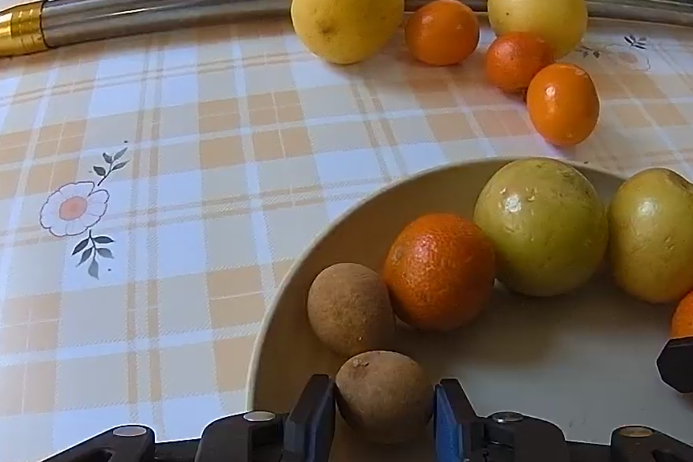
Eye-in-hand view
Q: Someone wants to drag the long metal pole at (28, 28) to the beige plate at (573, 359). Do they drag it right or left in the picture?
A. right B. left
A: A
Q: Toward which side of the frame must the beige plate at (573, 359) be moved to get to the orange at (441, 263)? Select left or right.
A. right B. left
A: B
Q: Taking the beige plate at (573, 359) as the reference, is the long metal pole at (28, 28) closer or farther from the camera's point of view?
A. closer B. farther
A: B
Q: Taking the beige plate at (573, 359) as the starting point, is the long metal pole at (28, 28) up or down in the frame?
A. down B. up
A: B
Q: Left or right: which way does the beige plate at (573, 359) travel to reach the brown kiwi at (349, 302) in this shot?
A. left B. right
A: A
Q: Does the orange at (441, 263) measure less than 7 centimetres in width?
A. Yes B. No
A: A
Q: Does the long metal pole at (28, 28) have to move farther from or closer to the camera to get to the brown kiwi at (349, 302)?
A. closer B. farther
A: A
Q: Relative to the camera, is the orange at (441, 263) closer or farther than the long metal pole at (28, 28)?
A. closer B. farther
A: A
